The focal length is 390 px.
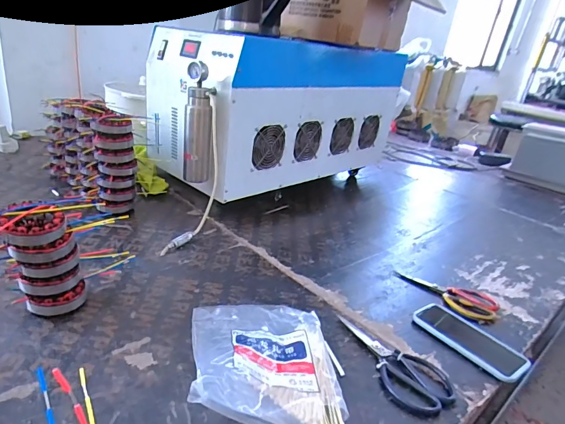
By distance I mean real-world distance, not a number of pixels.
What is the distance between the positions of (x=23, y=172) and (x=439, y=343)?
1.106 meters

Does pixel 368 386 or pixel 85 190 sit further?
pixel 85 190

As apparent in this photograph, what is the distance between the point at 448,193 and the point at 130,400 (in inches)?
51.85

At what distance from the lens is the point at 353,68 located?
1.246m

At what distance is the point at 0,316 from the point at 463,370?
70.0cm

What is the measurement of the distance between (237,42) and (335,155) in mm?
506

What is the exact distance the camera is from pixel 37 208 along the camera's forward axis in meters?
0.543

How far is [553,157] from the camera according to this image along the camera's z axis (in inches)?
61.25

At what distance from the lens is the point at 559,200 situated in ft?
4.941

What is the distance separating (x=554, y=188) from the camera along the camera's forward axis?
158.4cm

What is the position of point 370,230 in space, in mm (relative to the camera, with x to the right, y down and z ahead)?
(234, 48, 1066)

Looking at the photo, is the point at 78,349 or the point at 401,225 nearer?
the point at 78,349

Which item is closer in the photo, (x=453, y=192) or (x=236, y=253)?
(x=236, y=253)

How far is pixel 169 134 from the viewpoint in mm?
1031

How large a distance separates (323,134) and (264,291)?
583 mm

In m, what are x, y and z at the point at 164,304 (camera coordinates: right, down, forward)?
(-0.199, 0.155, 0.642)

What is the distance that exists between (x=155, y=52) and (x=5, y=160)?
56.7 cm

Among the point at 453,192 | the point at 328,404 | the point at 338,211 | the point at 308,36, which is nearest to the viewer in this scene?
the point at 328,404

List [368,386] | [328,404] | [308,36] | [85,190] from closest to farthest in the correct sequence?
[328,404] < [368,386] < [85,190] < [308,36]

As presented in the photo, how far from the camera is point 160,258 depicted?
76.1cm

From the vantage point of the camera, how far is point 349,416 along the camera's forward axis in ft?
1.618

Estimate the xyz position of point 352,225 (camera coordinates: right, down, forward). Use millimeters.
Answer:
(186, 36, 1059)

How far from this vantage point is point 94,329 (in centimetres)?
56.5
